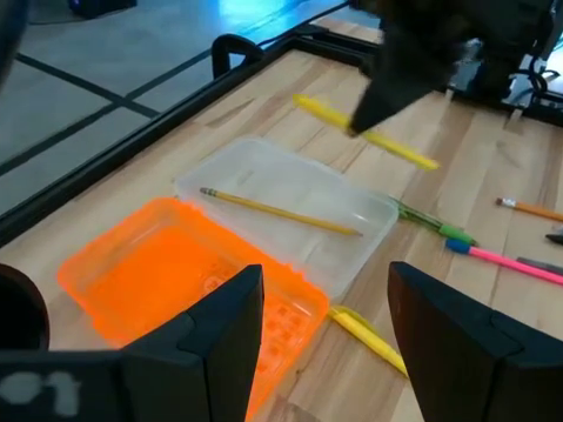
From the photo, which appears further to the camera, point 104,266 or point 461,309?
point 104,266

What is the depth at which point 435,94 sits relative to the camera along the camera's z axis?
627 millimetres

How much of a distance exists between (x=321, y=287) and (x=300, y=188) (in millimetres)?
141

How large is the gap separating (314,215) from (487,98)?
381 mm

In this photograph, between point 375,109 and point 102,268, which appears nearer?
point 375,109

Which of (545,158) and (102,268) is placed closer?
(102,268)

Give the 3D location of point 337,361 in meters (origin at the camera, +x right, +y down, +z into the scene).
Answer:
(0.048, 0.126, 0.316)

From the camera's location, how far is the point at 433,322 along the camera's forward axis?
7.7 cm

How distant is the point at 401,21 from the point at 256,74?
1.393 ft

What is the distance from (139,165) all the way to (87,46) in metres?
2.777

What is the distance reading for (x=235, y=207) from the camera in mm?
434

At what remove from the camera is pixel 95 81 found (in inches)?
94.33

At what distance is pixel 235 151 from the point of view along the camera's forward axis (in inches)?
19.29

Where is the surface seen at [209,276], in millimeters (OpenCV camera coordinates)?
(-69, 63, 369)

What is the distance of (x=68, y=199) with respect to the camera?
0.442m

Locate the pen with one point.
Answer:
[403, 152]

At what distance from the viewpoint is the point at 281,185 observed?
46.5 centimetres

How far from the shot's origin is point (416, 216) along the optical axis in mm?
429
